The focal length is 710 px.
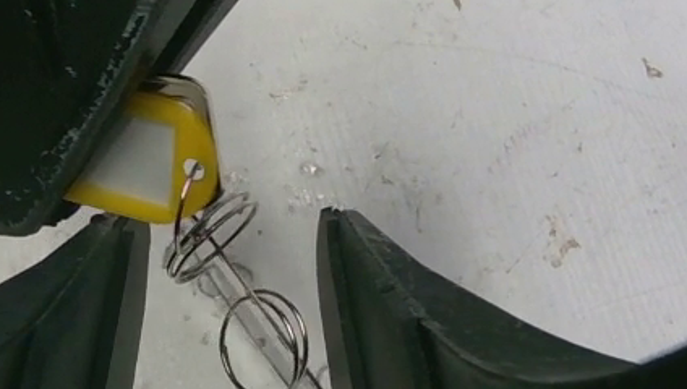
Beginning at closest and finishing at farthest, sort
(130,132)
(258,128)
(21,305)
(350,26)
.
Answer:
(21,305) < (130,132) < (258,128) < (350,26)

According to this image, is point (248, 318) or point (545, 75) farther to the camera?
point (545, 75)

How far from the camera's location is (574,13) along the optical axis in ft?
1.118

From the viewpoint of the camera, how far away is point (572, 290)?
0.972ft

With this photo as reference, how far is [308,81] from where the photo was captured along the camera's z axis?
322 millimetres

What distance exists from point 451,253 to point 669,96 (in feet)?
0.406

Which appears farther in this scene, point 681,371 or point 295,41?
point 295,41

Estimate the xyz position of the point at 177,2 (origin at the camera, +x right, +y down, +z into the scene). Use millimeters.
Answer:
(-23, -26, 92)

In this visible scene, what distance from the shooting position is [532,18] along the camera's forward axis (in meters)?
0.339

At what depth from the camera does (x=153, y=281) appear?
28.7cm

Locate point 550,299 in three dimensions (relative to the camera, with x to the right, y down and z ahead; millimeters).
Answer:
(80, 40, 295)

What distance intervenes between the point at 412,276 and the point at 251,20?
0.251 metres

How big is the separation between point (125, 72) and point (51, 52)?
0.013 meters

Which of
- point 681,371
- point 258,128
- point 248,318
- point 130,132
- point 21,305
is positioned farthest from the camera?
point 258,128

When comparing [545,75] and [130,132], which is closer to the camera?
[130,132]

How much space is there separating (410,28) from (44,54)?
0.253 meters

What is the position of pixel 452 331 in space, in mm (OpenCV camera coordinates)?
(12, 15, 84)

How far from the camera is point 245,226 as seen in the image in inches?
11.55

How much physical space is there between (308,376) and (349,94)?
124 millimetres

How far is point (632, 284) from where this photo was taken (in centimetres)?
29.9

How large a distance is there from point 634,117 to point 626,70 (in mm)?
23

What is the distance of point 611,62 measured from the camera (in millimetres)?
332

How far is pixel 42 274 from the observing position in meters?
0.098
